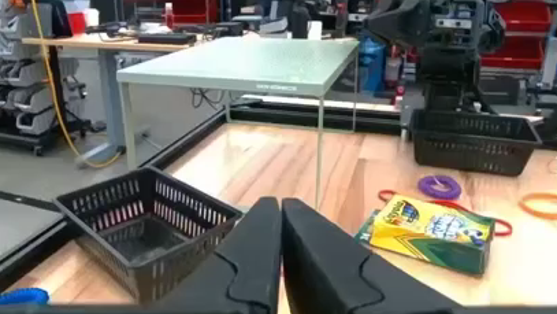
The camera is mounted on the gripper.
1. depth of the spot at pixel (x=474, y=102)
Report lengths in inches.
approximately 28.0 inches
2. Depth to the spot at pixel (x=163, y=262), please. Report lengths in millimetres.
approximately 327 millimetres
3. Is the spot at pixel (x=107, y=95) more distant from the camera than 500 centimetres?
no
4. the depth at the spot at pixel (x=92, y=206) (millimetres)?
approximately 433 millimetres
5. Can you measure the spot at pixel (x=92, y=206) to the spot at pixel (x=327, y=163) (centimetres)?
approximately 32.6 centimetres
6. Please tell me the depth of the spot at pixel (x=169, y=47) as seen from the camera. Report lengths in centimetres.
approximately 191.2 centimetres
